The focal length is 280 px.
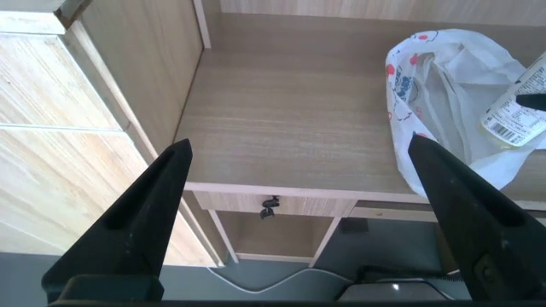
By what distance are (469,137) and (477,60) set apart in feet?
0.505

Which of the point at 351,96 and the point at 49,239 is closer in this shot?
the point at 351,96

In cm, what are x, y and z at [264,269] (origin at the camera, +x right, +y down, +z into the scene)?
(-3.2, 39.7, 100.6)

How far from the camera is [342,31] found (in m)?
0.635

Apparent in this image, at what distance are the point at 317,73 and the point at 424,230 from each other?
0.870 metres

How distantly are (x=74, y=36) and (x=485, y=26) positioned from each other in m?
0.817

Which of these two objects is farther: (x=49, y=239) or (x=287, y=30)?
(x=49, y=239)

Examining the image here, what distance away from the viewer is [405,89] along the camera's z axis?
492mm

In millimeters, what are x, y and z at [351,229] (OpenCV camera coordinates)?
(309, 279, 1094)

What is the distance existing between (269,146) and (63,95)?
273mm

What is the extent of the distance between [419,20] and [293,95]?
0.396 m

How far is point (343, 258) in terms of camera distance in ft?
3.385

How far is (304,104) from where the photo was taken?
50.9 centimetres

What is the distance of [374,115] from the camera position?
500 mm

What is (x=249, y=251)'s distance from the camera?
0.935m

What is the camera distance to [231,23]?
0.642 meters

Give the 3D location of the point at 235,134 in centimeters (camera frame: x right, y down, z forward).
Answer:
(-6.3, -4.0, 46.7)

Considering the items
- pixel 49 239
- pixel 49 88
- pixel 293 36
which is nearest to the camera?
pixel 49 88

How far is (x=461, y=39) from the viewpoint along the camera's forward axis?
483 mm

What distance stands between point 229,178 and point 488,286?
36.2cm

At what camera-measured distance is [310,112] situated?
497mm

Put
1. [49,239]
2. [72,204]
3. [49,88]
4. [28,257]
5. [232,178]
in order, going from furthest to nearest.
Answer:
[28,257] > [49,239] > [72,204] > [232,178] > [49,88]

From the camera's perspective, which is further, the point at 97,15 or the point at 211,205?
the point at 211,205
